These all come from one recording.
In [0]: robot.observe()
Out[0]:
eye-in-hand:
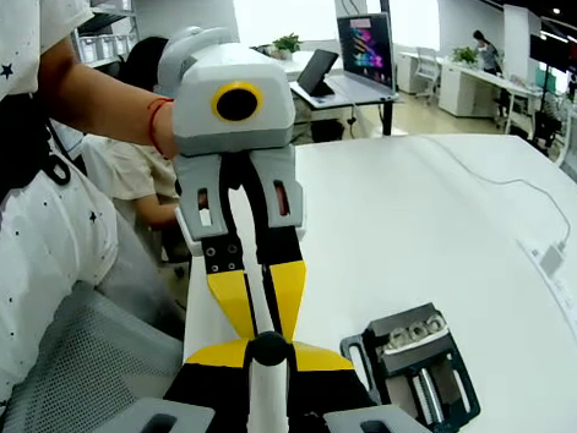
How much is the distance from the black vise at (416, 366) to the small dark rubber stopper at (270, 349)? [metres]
0.176
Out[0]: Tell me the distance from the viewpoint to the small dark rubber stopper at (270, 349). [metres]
0.116
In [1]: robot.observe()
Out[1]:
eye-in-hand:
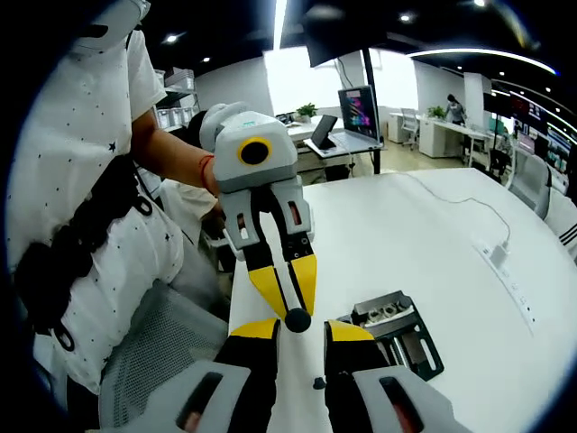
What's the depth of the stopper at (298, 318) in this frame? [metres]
0.121
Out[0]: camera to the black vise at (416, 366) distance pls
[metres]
0.198
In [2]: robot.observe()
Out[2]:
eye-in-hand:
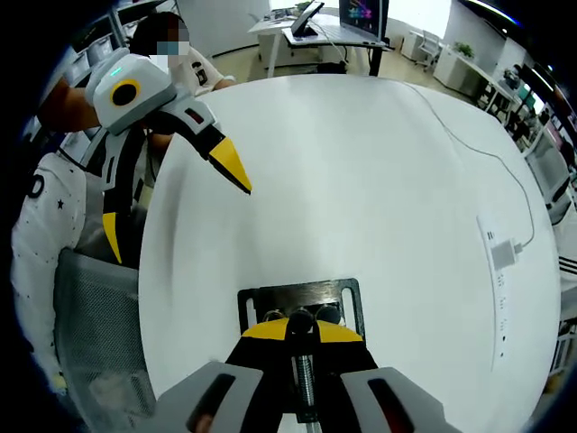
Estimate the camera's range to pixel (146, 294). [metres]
0.208
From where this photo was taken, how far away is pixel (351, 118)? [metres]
0.300
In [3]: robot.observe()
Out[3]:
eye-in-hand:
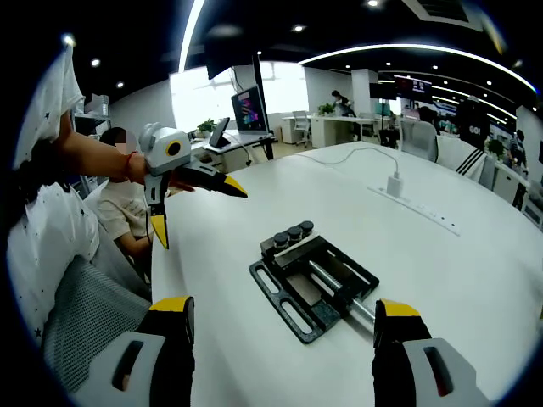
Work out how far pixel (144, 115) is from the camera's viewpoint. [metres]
2.680
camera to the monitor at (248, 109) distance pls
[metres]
0.760
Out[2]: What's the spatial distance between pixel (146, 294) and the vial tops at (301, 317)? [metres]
0.246
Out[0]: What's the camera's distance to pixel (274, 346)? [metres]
0.117
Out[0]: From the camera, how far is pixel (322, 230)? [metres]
0.405
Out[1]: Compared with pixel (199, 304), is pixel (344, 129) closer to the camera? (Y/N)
N.
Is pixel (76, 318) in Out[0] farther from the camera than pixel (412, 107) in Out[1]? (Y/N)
N.
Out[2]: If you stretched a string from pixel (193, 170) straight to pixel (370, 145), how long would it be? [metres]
0.295
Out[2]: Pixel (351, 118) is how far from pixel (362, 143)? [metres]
0.070
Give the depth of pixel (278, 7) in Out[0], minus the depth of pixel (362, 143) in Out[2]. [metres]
2.745
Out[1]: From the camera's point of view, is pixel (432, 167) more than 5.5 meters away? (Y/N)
N.
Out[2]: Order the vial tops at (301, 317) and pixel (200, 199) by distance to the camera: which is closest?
vial tops at (301, 317)
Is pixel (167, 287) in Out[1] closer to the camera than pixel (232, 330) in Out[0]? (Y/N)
Y.
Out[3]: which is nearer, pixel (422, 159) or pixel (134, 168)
pixel (134, 168)
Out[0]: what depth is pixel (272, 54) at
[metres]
2.549
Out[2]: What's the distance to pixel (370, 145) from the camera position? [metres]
0.274
